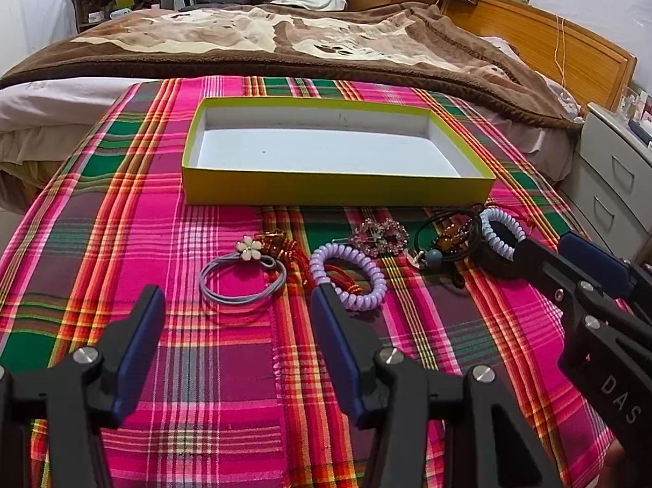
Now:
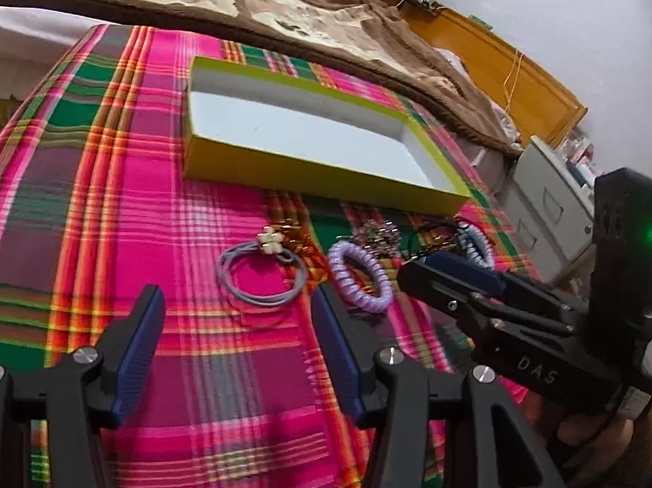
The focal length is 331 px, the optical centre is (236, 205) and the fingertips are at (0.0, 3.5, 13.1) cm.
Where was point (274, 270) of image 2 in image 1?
[258, 275]
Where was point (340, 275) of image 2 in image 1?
[317, 275]
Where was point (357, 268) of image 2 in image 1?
[348, 268]
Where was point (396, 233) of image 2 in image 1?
[400, 229]
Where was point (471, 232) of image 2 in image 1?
[497, 216]
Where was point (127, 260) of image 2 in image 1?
[129, 275]
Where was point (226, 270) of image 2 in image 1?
[204, 277]
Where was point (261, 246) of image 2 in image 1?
[241, 255]
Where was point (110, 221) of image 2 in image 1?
[120, 245]
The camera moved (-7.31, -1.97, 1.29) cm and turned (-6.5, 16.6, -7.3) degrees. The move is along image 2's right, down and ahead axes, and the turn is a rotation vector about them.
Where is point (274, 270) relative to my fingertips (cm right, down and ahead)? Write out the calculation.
In image 1: (258, 275)
Lens distortion: small
Without the rotation = (258, 275) rotated by (6.5, -16.6, 7.3) degrees = (155, 234)
Disparity in x = 155 - 274 = -119 px
Pixels from centre = 155 - 236 = -81 px
Depth = (focal length * move right - pixels from centre * move ahead) / disparity = (331 * (-7.31) - (-81) * 1.29) / (-119) = (-2419.61 - (-104.49)) / (-119) = -2315.12 / (-119) = 19.5 cm
Right of the camera = (x - centre x) * depth / focal length = (274 - 236) * 19.5 / 331 = 2.2 cm
Down from the camera = (y - centre y) * depth / focal length = (270 - 205) * 19.5 / 331 = 3.8 cm
Offset = (right, down, depth) - fingertips = (2.2, 3.8, 19.5) - (0.0, 3.5, 13.1) = (2.2, 0.3, 6.4) cm
Would closing now pinch that exact spot? no
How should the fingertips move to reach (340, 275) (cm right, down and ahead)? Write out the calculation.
In image 1: (317, 275)
Lens distortion: small
Without the rotation = (317, 275) rotated by (6.5, -16.6, 7.3) degrees = (212, 238)
Disparity in x = 212 - 340 = -128 px
Pixels from centre = 212 - 236 = -24 px
Depth = (focal length * move right - pixels from centre * move ahead) / disparity = (331 * (-7.31) - (-24) * 1.29) / (-128) = (-2419.61 - (-30.96)) / (-128) = -2388.65 / (-128) = 18.7 cm
Right of the camera ≈ 6.2 cm
Down from the camera ≈ 4.1 cm
Offset = (right, down, depth) - fingertips = (6.2, 4.1, 18.7) - (0.0, 3.5, 13.1) = (6.2, 0.6, 5.6) cm
Would closing now pinch that exact spot? no
